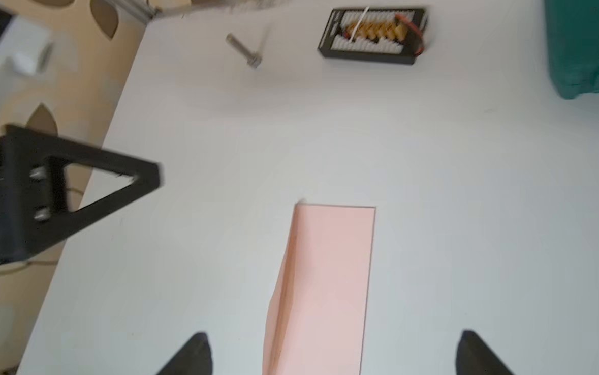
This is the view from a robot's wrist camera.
> Which is closest to the camera between the point at (197, 209) and the point at (407, 320)? Reply in plain English.
In the depth comparison of the point at (197, 209) and the point at (407, 320), the closer one is the point at (407, 320).
> Where along the depth axis is the point at (396, 275), counting from the camera? [inches] Reply in plain English.
Measured from the camera, the point at (396, 275) is 14.1 in away.
> What's the as-the-crow-flies distance from the point at (304, 303) to the point at (367, 114)? [inches] Reply in plain English.
Going straight from the point at (304, 303) to the point at (367, 114) covers 8.9 in.
> camera to the point at (367, 114) distance pls
[inches] Reply in plain English.
Seen from the camera, the point at (367, 114) lies at a depth of 16.5 in.
> what is distance of the point at (146, 55) to the camera
[inches] Reply in plain English.
The depth of the point at (146, 55) is 28.6 in.
> How far is the point at (304, 303) from me, looking through this camera? [inches] Reply in plain English.
Measured from the camera, the point at (304, 303) is 16.1 in away.
